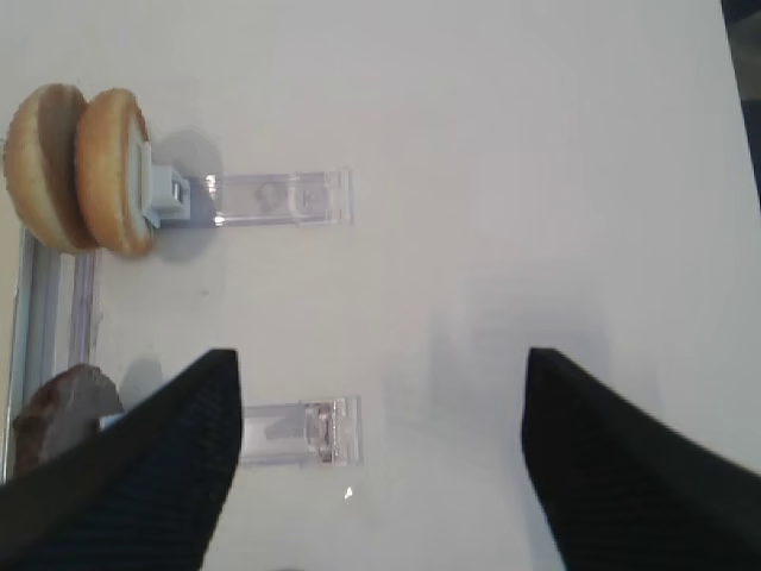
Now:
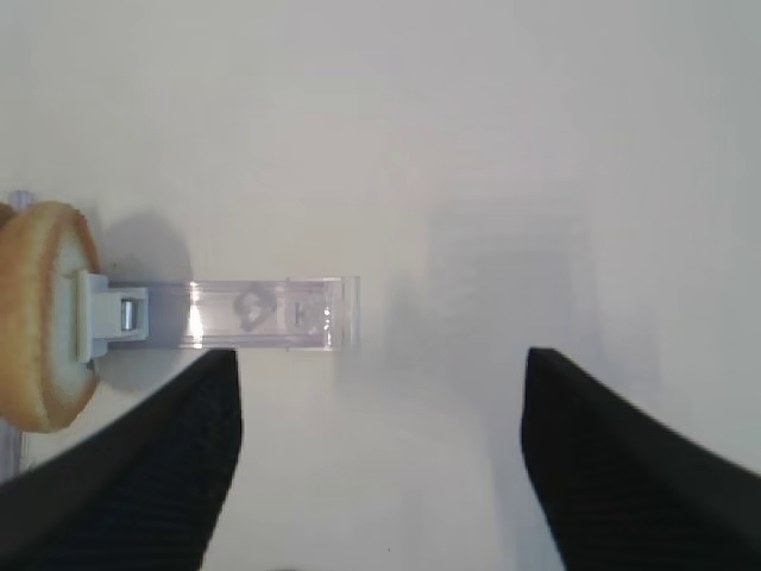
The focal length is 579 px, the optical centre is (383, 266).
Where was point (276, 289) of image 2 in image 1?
[287, 180]
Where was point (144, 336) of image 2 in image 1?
[187, 215]
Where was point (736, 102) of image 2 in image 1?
[638, 26]
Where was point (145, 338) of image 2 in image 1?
[188, 218]
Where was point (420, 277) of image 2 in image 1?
[399, 167]
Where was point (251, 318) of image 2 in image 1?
[268, 203]
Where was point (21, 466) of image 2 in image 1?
[92, 322]
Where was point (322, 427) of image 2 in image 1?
[327, 283]
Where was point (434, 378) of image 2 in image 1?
[413, 243]
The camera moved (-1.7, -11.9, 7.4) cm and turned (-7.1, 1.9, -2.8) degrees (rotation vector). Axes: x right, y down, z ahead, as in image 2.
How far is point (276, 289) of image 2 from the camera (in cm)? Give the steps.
Match in image 1: (287, 180)
Lens distortion: small
Corrected for the turn = (287, 180) rotated by (7.1, -1.9, 2.8) degrees = (270, 99)
Shift in y = 99 − 289 = -190 px
Pixels from centre = 99 − 266 = -167 px
Depth = (focal length × move down − pixels from centre × move ahead) ÷ shift = (579 × (-11.9) − (-167) × 7.4) ÷ (-190) = (-6890.1 − (-1235.8)) ÷ (-190) = -5654.3 ÷ (-190) = 29.8 cm
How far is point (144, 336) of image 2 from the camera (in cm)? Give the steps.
Match in image 1: (187, 215)
Lens distortion: small
Corrected for the turn = (187, 215) rotated by (7.1, -1.9, 2.8) degrees = (166, 130)
Shift in y = 130 − 336 = -206 px
Pixels from centre = 130 − 266 = -136 px
Depth = (focal length × move down − pixels from centre × move ahead) ÷ shift = (579 × (-11.9) − (-136) × 7.4) ÷ (-206) = (-6890.1 − (-1006.4)) ÷ (-206) = -5883.7 ÷ (-206) = 28.6 cm
